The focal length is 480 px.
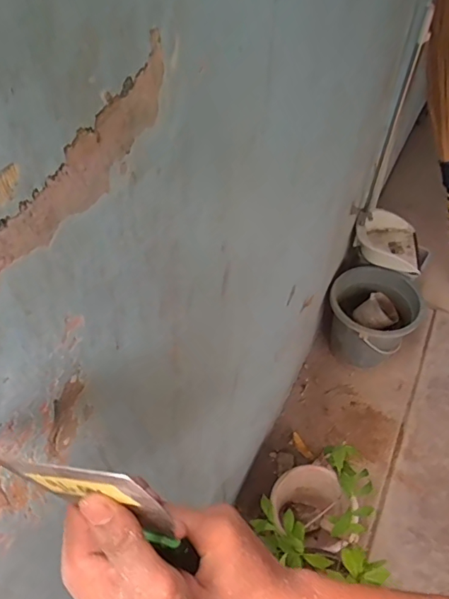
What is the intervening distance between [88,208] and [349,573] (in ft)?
2.902

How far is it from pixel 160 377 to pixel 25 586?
21.9cm

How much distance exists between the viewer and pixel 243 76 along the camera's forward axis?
0.463 metres

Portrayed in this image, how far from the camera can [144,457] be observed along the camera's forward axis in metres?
0.537

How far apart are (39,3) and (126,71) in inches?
2.89

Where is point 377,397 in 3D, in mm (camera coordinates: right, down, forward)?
(573, 370, 1757)

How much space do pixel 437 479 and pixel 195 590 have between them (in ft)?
4.994

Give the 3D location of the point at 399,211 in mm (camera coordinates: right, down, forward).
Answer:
(698, -340, 1961)

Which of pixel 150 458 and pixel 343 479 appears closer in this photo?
pixel 150 458

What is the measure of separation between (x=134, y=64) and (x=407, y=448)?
1606mm

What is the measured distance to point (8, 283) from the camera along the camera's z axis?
0.251m

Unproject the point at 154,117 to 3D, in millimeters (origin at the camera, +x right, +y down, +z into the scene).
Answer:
(-46, -119, 335)

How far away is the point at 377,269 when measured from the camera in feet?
5.959

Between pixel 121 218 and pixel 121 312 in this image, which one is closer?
pixel 121 218

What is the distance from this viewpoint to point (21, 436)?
30.2 cm

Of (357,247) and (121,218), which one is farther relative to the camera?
(357,247)

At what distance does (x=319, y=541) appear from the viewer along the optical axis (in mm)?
1343

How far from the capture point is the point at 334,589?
1.088ft

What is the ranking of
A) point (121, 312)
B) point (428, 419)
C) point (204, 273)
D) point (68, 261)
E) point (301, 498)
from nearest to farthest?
point (68, 261)
point (121, 312)
point (204, 273)
point (301, 498)
point (428, 419)

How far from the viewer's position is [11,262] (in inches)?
9.85

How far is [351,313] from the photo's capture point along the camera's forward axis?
181.2 centimetres

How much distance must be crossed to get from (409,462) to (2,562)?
1.507m

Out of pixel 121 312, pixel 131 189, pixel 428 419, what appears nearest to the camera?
pixel 131 189
